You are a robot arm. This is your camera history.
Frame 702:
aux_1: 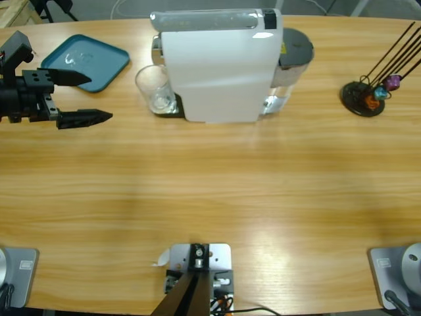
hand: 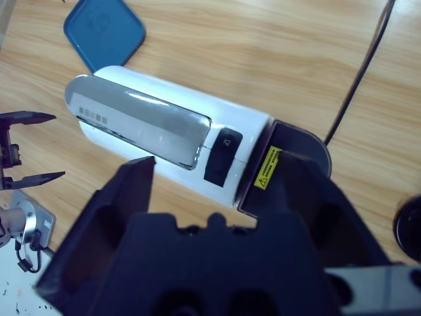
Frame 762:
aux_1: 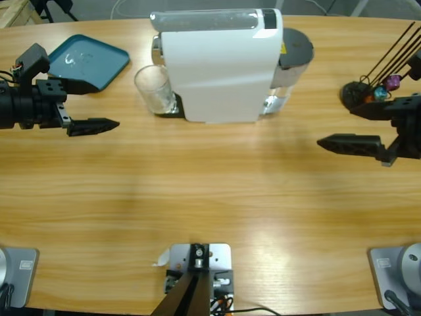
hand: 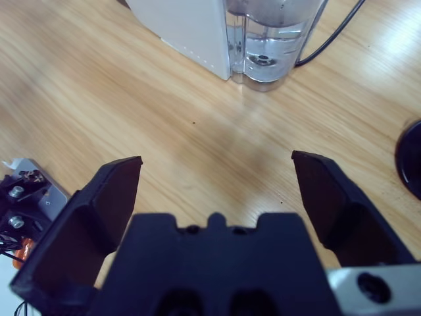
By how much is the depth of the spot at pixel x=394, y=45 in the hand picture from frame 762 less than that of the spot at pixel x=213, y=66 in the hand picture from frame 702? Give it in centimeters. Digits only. 14.2
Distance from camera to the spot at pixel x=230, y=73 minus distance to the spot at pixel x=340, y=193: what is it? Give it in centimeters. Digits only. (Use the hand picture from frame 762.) 18.9
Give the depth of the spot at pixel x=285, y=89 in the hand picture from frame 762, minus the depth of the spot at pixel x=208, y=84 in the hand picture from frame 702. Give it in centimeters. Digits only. -13.2
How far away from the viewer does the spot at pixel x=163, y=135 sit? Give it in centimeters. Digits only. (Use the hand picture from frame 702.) 17.7
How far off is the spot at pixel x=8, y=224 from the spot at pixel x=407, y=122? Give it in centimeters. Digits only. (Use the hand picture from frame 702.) 87.7
